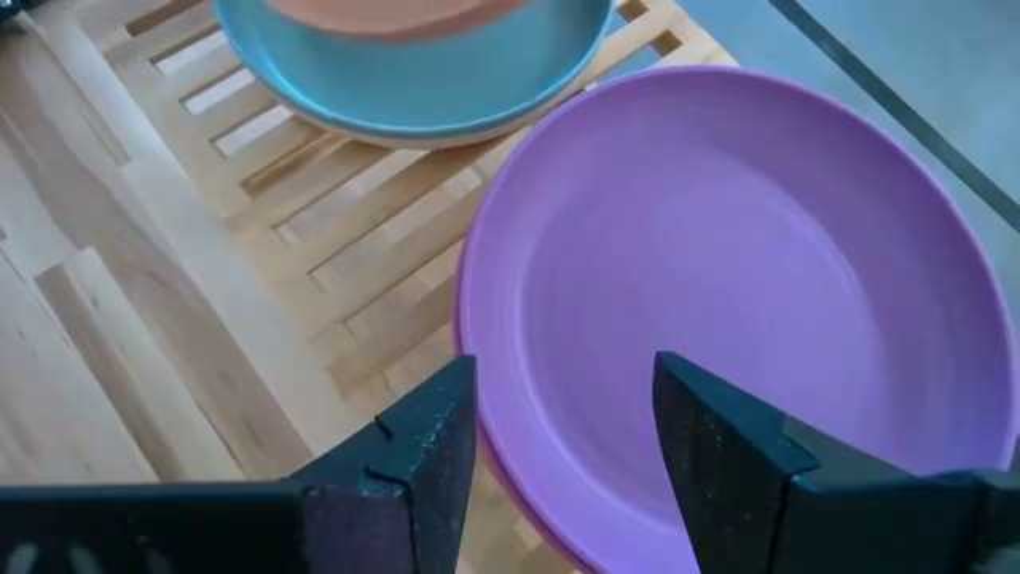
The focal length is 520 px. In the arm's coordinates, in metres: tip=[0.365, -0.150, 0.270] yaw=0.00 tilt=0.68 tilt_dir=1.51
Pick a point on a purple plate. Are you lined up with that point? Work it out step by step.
Purple plate: at (749, 273)
Spot straight below the gripper: (541, 406)
Error right in the picture ~ 0.085 m
Error up in the picture ~ 0.053 m
Picture right, in the arm's axes = (cos(yaw), sin(yaw)) = (cos(0.00), sin(0.00)) = (1.000, 0.000)
Picture up, in the arm's axes = (-sin(yaw), cos(yaw)) = (0.000, 1.000)
Move = error right * picture right + error up * picture up = 0.085 * (1.000, 0.000) + 0.053 * (0.000, 1.000) = (0.085, 0.053) m
Target = tip + move = (0.365, -0.150) + (0.085, 0.053) = (0.450, -0.097) m
Distance to move = sqrt(0.085**2 + 0.053**2) = 0.100 m
Lined up (within 0.02 m)? 0.100 >= 0.02, so no
